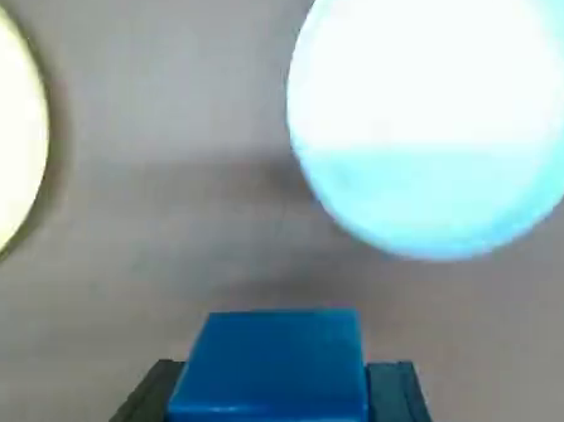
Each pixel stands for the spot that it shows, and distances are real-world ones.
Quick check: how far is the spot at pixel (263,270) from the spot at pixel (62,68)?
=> 162 mm
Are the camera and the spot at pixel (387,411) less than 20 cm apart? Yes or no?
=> yes
